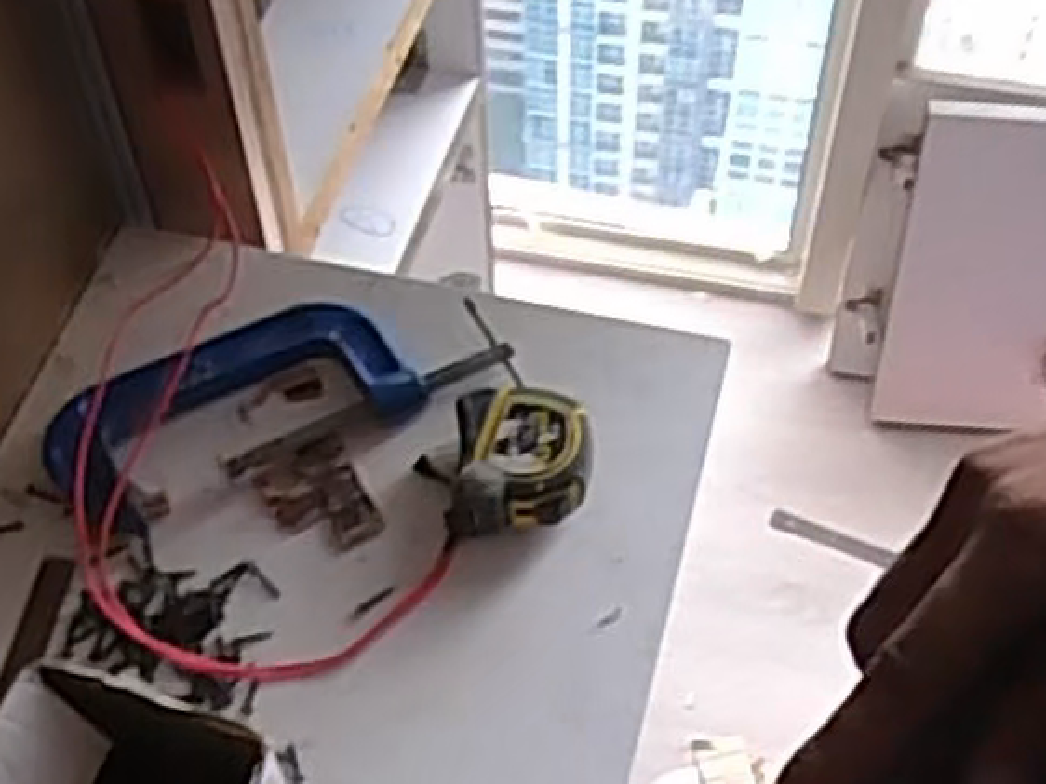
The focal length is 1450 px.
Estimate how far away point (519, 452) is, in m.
0.78
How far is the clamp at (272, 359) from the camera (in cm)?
84.0
